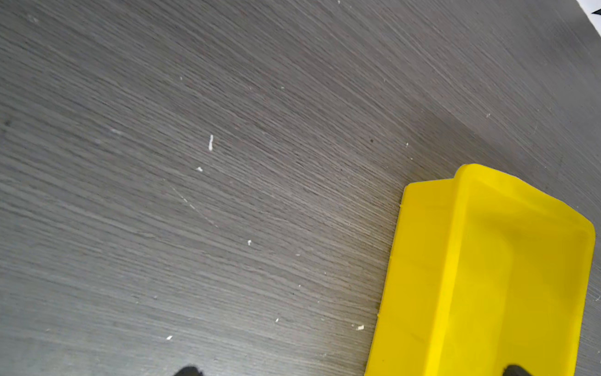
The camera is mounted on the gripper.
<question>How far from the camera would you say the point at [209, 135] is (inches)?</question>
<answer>8.4 inches</answer>
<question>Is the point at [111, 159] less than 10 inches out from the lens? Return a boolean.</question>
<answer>true</answer>
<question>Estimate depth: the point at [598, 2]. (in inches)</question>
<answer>15.4 inches</answer>
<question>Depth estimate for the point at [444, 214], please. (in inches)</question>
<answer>7.8 inches</answer>
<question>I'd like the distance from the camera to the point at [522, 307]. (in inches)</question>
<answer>10.5 inches</answer>
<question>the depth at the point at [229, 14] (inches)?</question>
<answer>8.8 inches</answer>
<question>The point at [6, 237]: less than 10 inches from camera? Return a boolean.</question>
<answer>true</answer>
